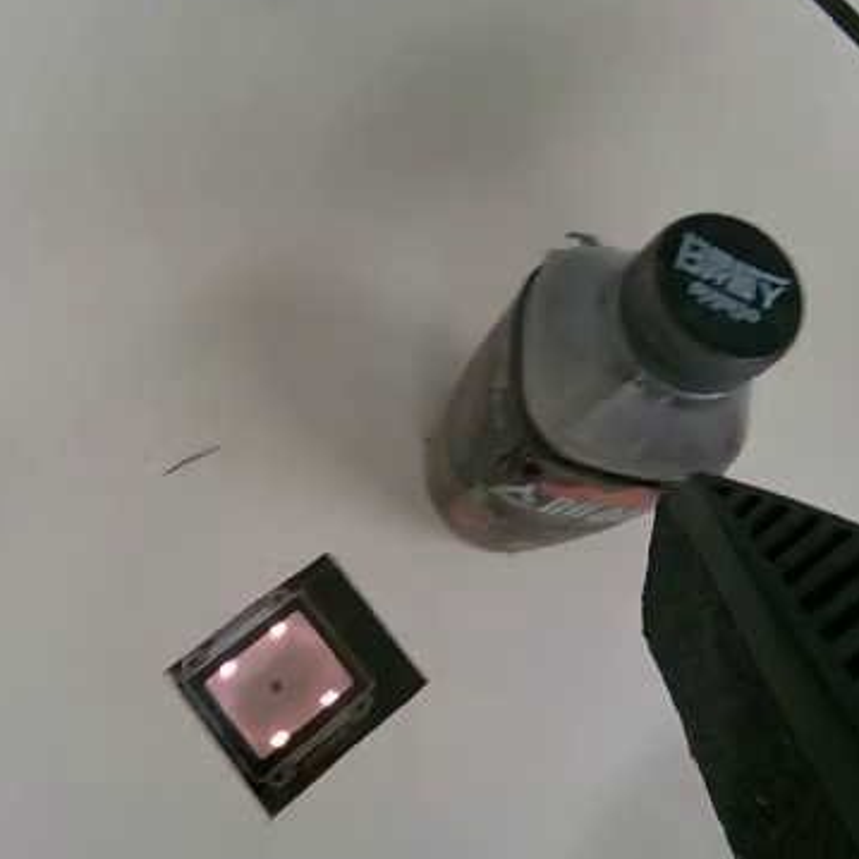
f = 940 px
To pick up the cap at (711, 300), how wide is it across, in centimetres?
about 4.1 centimetres
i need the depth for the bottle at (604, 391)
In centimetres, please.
about 23.5 centimetres
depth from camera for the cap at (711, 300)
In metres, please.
about 0.212 metres
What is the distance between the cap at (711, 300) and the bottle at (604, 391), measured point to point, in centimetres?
about 3.6 centimetres
